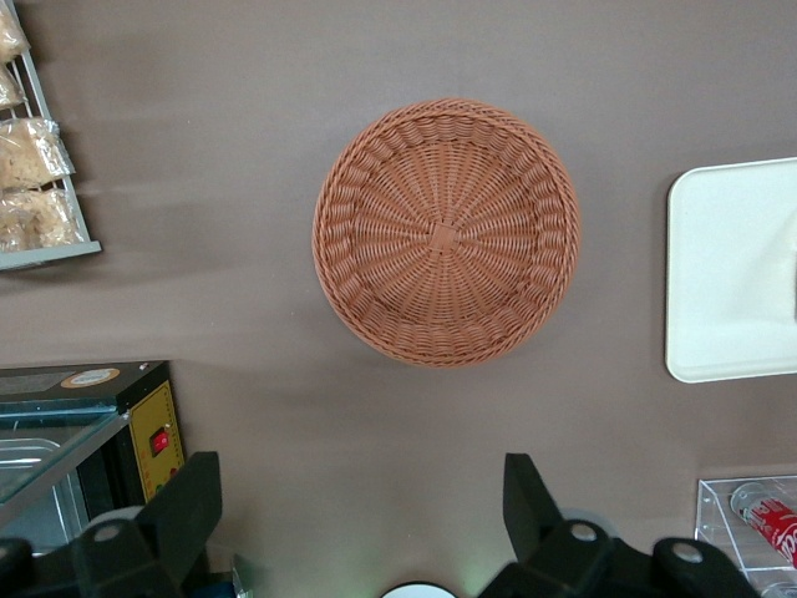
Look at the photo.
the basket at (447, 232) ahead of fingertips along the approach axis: 42.4cm
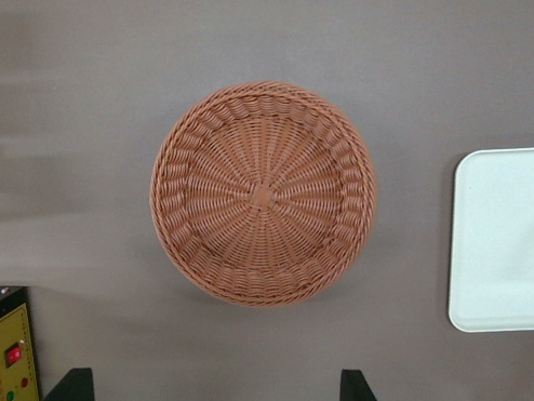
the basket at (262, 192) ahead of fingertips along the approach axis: 43.6cm
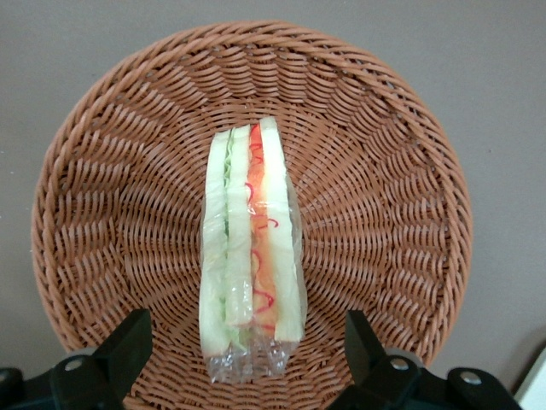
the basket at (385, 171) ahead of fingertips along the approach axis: 9.8cm
